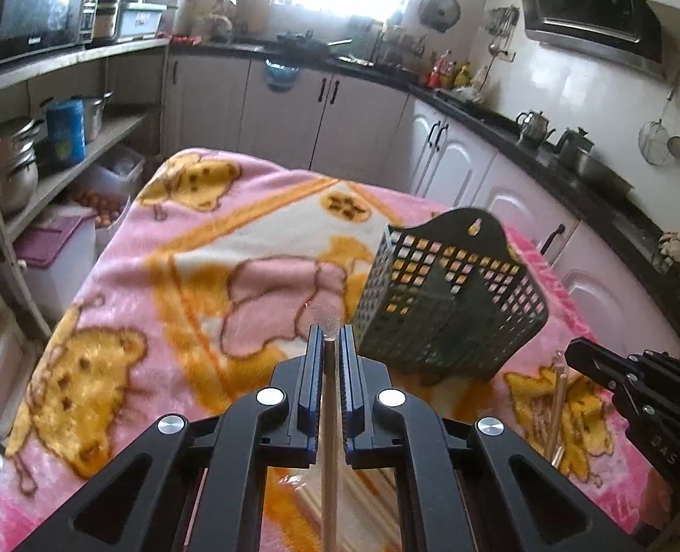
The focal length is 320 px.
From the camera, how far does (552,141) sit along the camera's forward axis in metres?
1.120

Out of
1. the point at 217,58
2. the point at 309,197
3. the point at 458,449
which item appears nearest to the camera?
the point at 458,449

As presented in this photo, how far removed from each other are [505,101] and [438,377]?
179.1 cm

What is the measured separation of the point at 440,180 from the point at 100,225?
4.272ft

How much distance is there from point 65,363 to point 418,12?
7.721 feet

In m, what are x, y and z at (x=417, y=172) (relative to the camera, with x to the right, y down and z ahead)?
(0.354, -0.467, 1.368)

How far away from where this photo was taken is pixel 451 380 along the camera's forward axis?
321 millimetres

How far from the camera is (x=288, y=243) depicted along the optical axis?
421mm

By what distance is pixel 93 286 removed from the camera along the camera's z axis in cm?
27.5

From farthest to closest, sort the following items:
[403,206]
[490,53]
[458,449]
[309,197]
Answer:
[490,53] → [403,206] → [309,197] → [458,449]

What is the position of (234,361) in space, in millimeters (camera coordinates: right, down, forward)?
(-96, 79, 273)

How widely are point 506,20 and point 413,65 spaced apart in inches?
28.79

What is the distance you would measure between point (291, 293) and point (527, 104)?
5.466ft

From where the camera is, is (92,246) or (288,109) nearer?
(92,246)

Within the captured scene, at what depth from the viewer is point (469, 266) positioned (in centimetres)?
31.9

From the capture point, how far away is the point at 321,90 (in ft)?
4.507

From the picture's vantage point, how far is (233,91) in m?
1.303

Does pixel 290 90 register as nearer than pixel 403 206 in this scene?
No

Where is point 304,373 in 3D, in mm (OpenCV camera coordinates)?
(-10, 28, 90)

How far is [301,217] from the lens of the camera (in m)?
0.481

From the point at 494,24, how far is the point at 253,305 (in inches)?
88.55

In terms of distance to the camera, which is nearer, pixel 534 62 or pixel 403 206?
pixel 403 206

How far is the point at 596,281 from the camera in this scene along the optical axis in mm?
511
